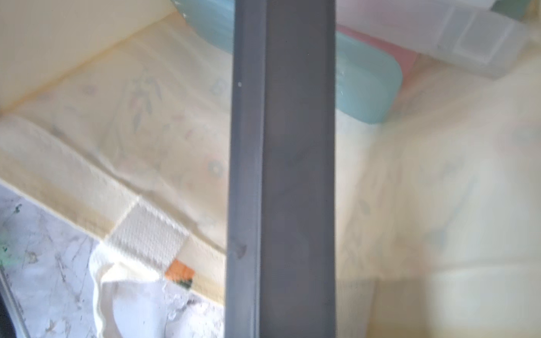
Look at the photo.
The spot at (77,237) closer than 0.7 m to the lens?
=> yes
What is the depth value of the spot at (139,303) in metres?
=> 0.249 m
From the camera, how far is the spot at (67,301) in metres?
=> 0.269 m
Looking at this photo, what's the depth of the spot at (25,305) in metres?
=> 0.279 m
What distance separates the spot at (25,305) from the spot at (77,237) in metres?
=> 0.087 m
Estimate the camera's range to the spot at (32,326). (Unit: metres)
=> 0.270 m
Tell me how far into the scene the spot at (11,321) sits, measured from the camera. (Unit: metres)
=> 0.277 m
I'd like the distance from the camera to the spot at (120,326). (Unit: metres)
=> 0.247 m
